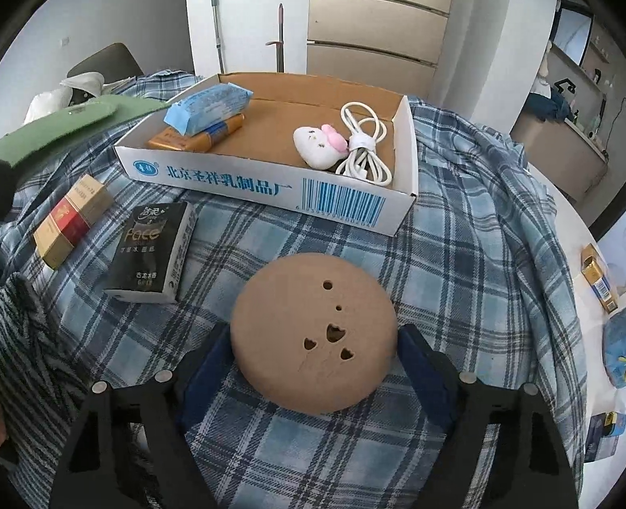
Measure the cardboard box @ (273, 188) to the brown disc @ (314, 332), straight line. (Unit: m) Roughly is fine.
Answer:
0.09 m.
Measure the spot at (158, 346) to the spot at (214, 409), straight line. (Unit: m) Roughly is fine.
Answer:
0.05 m.
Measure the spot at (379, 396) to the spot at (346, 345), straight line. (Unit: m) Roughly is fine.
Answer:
0.04 m.
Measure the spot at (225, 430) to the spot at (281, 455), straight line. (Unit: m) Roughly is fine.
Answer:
0.03 m.
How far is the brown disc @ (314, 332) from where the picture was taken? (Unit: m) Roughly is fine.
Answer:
0.11 m.
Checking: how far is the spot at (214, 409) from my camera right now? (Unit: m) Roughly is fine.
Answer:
0.10 m.
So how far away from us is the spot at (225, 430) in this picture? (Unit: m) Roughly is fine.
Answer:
0.09 m.
